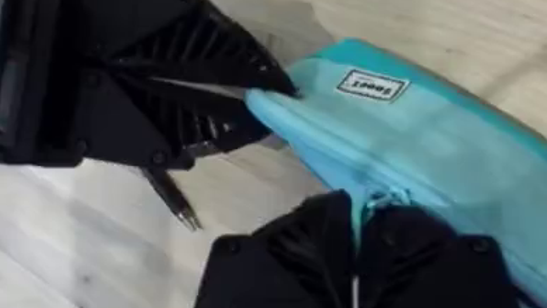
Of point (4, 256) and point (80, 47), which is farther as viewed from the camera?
point (4, 256)

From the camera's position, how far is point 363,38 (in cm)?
30.4

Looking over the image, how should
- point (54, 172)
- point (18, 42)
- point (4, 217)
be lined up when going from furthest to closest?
point (4, 217)
point (54, 172)
point (18, 42)

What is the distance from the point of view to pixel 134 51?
0.243 m

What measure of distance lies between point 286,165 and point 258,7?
0.103 meters

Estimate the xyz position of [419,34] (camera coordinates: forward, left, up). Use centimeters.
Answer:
(28.5, -8.3, 6.8)

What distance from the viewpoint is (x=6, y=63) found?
0.231 m

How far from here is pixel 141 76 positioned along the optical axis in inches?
9.64

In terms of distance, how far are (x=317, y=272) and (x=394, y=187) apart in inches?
3.31

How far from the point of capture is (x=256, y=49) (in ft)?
0.811

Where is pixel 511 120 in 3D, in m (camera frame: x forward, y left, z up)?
(0.255, -0.124, 0.018)

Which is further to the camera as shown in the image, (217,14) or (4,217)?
(4,217)

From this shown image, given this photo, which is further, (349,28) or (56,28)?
(349,28)

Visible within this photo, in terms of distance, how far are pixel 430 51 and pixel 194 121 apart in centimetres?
13.6

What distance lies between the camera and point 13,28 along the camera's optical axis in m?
0.231

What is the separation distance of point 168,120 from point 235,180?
0.413ft

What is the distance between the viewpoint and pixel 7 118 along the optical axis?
231 millimetres

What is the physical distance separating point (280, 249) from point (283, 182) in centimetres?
19.5

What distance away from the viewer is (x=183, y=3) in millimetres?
239

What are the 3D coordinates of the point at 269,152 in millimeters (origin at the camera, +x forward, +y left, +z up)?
(347, 2, 1)

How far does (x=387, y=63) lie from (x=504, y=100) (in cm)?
6.6

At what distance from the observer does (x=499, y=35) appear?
262mm

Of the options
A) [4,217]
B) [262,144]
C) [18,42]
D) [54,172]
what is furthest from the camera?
[4,217]
